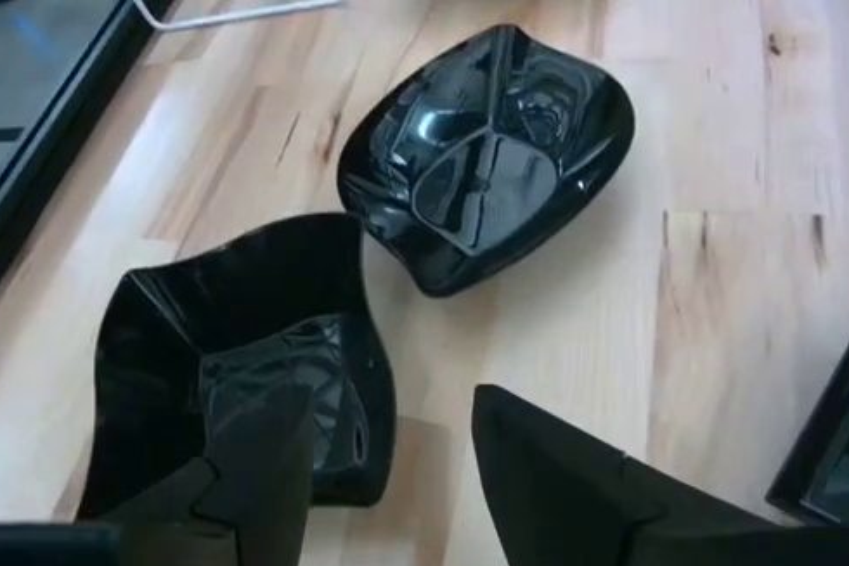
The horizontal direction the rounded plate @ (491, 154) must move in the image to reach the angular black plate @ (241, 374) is left.
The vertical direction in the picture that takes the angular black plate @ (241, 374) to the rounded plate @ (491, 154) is up.
